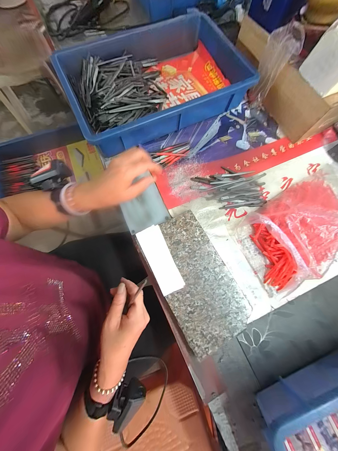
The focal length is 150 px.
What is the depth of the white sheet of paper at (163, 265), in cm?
29.4
